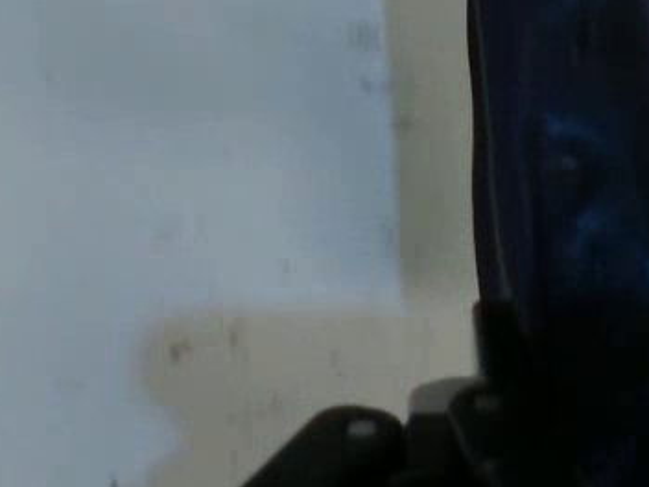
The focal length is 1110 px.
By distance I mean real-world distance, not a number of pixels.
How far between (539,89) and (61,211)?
7.46 inches

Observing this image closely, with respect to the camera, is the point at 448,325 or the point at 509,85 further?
the point at 448,325

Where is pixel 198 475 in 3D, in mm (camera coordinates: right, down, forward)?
(-34, 63, 314)

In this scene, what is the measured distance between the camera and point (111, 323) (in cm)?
31.5

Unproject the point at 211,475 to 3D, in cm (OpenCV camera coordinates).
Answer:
(-3.1, 6.3, 31.4)

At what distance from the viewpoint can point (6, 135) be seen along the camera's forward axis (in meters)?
0.316

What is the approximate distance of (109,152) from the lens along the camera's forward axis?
1.027 ft

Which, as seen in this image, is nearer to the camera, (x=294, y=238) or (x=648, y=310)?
(x=648, y=310)

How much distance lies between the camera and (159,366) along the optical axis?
314 mm

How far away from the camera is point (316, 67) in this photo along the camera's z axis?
30.5 cm

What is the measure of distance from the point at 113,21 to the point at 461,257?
0.382 feet

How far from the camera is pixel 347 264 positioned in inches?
12.06

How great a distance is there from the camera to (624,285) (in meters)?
0.154

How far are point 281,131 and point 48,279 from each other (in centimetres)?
7.6

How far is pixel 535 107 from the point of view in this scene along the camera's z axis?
6.18 inches

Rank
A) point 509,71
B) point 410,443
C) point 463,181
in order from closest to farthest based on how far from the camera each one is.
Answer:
point 410,443 < point 509,71 < point 463,181

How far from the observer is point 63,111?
314 mm

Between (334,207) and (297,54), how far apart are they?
43 millimetres

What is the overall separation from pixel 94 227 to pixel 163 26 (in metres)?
0.059

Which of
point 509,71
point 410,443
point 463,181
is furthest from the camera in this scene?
point 463,181

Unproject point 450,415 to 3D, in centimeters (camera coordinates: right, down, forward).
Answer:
(1.5, 2.0, 13.4)
